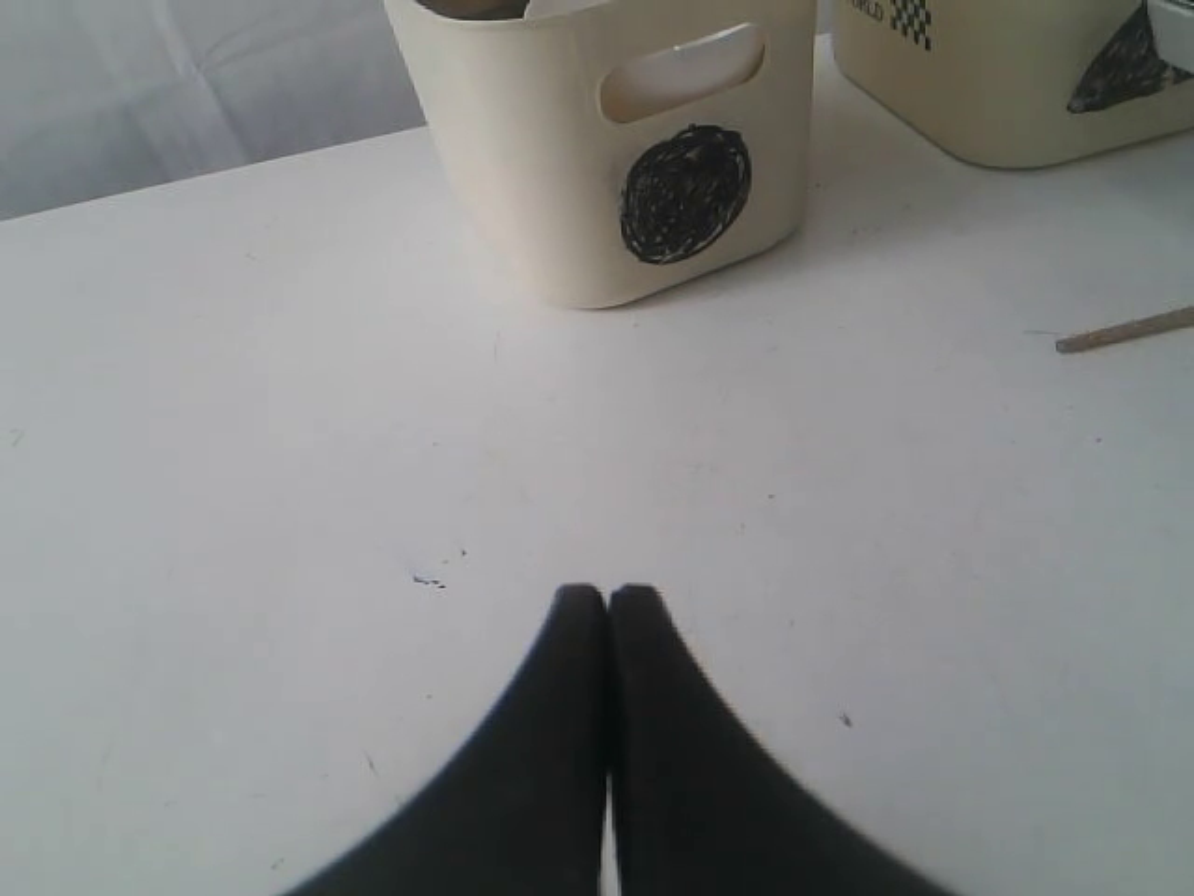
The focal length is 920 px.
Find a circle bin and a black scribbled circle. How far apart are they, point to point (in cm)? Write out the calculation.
Circle bin: pixel (610, 204), depth ≈ 42.0 cm
Black scribbled circle: pixel (685, 191), depth ≈ 43.0 cm
Difference across the image ≈ 3.6 cm
Depth difference = 43.0 - 42.0 = 1.0 cm
Total distance = sqrt(difference across the image^2 + depth difference^2) = sqrt(3.6^2 + 1.0^2) = 3.7 cm
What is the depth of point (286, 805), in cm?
27.9
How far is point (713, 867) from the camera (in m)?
0.062
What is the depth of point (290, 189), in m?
0.661
